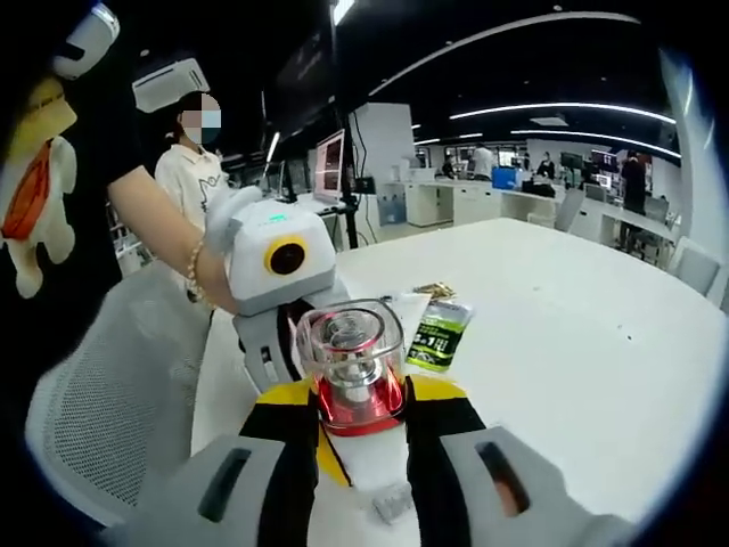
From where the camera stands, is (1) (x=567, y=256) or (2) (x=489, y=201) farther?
(2) (x=489, y=201)

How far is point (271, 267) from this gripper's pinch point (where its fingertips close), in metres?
0.088

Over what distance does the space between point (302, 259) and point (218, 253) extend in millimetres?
60

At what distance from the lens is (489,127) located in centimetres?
436.0

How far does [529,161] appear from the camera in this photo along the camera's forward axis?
4.048 metres

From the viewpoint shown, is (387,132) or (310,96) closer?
(310,96)

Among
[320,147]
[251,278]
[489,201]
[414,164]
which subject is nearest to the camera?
[251,278]

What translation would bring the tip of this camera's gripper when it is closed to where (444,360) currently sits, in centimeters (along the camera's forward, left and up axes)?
(14.6, -9.3, -5.3)

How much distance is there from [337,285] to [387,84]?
4.674m

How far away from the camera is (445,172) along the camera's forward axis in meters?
4.059

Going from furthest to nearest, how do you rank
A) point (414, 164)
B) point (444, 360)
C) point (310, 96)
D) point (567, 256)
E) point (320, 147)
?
point (414, 164) → point (320, 147) → point (310, 96) → point (567, 256) → point (444, 360)

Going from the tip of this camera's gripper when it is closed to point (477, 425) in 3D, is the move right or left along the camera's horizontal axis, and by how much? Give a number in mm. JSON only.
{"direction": "right", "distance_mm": 28}

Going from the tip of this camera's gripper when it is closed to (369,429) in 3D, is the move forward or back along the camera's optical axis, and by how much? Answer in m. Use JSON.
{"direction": "back", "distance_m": 0.043}

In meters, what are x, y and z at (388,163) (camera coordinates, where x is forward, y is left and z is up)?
(4.394, -0.547, 2.187)

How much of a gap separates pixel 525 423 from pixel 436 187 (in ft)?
12.797

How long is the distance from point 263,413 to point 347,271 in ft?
1.691

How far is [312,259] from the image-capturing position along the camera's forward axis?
15.1 cm

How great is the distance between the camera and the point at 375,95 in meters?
3.847

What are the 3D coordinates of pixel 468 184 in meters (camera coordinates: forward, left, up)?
(2.727, -1.381, 1.159)

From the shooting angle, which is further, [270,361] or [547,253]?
[547,253]

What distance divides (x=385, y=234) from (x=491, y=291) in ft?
10.669

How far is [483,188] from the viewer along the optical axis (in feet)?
7.755

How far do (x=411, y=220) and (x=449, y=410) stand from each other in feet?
13.127

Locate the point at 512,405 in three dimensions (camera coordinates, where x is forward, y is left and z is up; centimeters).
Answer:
(19.1, -16.0, -13.9)

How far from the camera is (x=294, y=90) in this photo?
2.224 ft

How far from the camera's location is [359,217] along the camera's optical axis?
88.20 inches

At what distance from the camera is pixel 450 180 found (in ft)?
11.415
